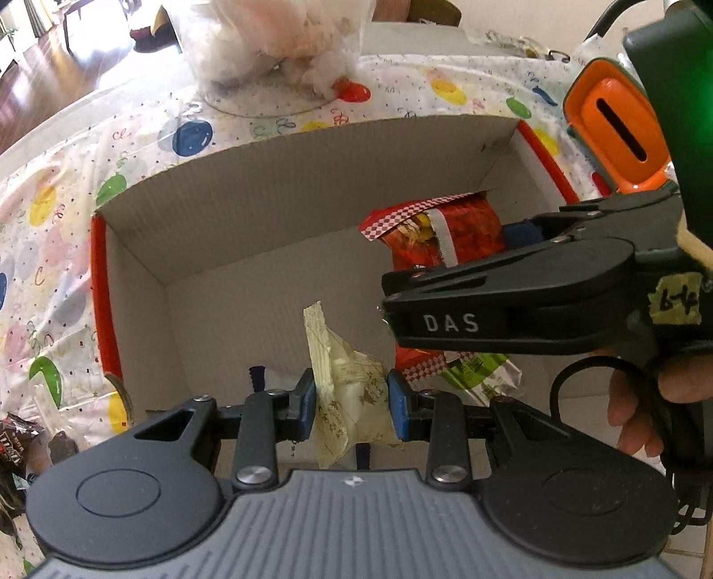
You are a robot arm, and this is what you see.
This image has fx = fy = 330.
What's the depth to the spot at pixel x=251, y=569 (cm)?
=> 3.6
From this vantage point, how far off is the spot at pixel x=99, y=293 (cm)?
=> 12.3
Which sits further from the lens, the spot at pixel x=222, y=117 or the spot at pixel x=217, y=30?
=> spot at pixel x=222, y=117
